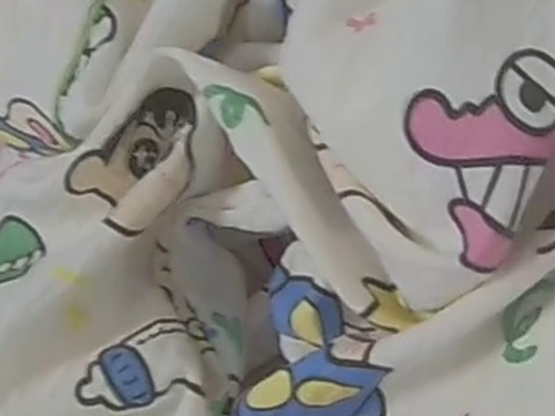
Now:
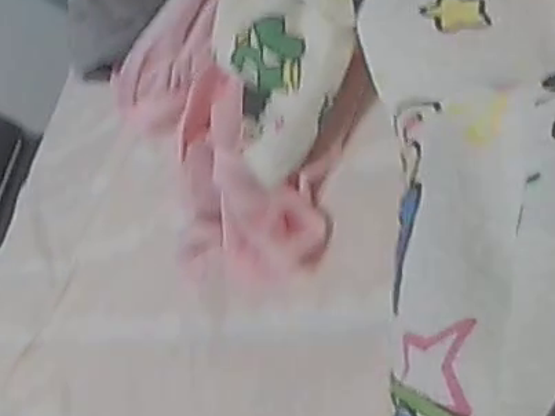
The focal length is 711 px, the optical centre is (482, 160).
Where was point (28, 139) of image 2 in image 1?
out of view
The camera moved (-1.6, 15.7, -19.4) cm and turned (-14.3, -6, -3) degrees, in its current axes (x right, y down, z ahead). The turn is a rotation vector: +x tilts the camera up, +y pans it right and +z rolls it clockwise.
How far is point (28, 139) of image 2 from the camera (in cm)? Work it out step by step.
In image 1: out of view, so can't triangulate
Estimated depth ≈ 210.6 cm
